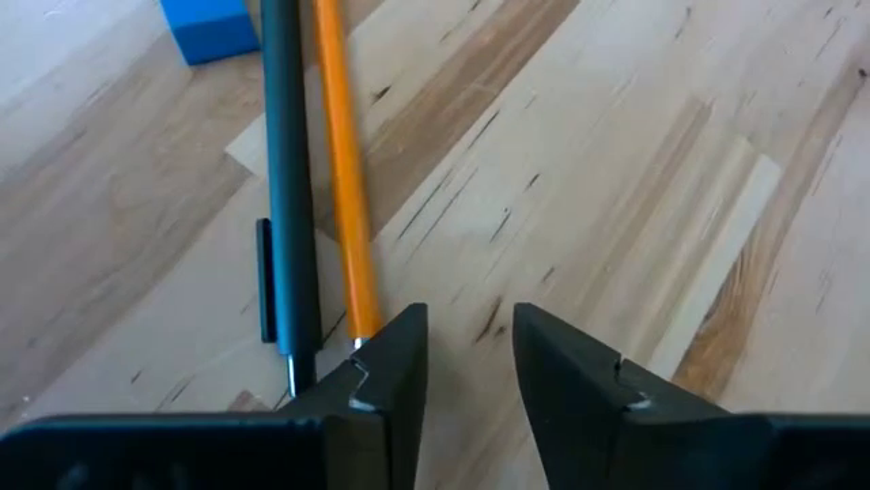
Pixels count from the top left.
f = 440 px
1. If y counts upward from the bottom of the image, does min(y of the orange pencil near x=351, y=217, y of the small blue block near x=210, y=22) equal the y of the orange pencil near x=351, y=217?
yes
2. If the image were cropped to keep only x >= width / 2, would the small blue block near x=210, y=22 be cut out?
yes
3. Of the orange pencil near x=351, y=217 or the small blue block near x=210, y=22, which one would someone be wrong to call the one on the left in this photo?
the orange pencil
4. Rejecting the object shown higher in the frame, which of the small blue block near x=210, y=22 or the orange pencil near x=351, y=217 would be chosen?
the orange pencil
